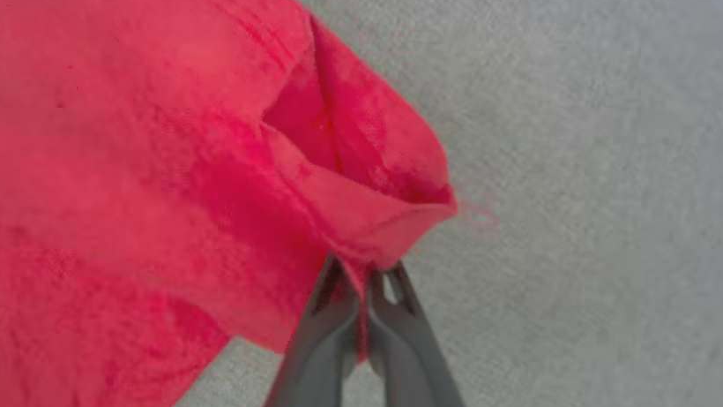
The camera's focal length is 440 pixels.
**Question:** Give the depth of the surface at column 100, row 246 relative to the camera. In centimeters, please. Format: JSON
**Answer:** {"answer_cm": 16.9}

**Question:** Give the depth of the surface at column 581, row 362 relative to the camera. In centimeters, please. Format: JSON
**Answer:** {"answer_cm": 21.8}

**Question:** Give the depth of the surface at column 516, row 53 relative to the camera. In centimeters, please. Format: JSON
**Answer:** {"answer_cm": 20.9}

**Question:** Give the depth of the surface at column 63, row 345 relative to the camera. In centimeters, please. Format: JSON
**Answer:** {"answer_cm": 17.1}

